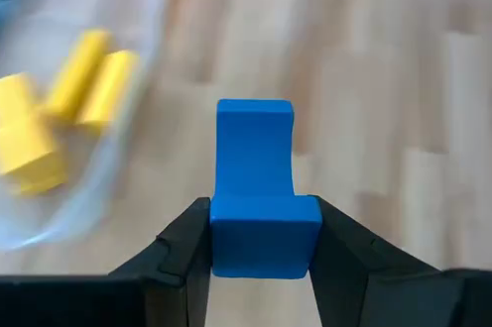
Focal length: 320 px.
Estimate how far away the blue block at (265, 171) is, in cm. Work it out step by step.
True span ≈ 5.4 cm
Endpoints: (265, 99), (265, 277)
Apparent span = 277 - 99 = 178 px
Distance = focal length · true span / apparent span = 320 · 5.4 / 178 = 9.7 cm
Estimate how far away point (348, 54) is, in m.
0.31
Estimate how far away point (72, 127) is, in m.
0.25
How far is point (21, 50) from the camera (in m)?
0.27
